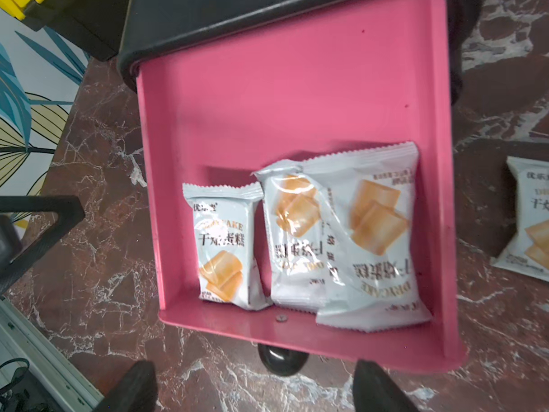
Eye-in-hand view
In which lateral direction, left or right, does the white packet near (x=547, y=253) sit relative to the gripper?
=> Right.
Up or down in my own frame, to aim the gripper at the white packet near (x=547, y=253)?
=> Down.
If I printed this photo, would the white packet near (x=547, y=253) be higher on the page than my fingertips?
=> Yes.
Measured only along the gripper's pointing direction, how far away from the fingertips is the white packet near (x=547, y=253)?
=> Approx. 10.1 cm.
